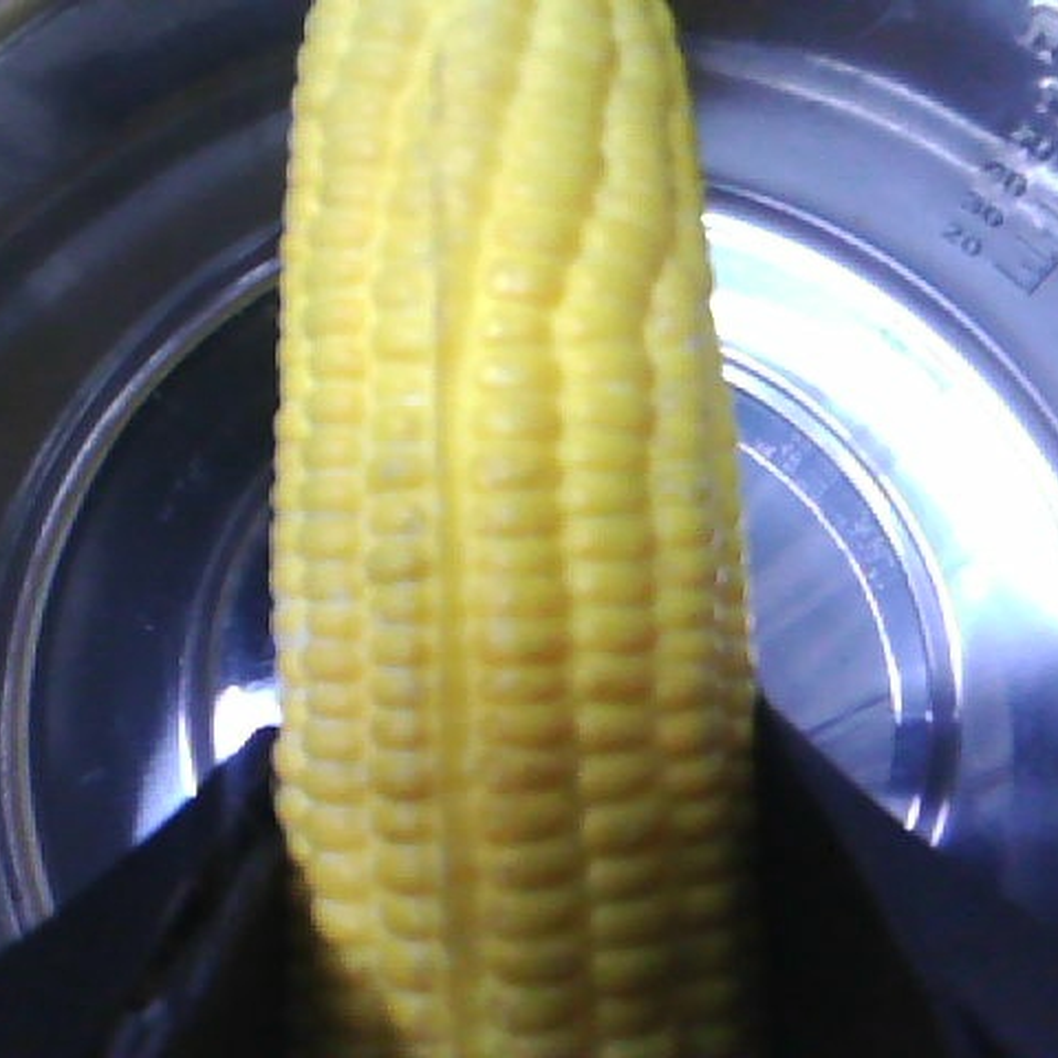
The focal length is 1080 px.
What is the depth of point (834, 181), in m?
0.179
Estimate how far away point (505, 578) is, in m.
0.086
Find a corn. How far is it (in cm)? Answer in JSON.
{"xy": [514, 799], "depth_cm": 8.4}
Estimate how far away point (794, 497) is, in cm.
18.9
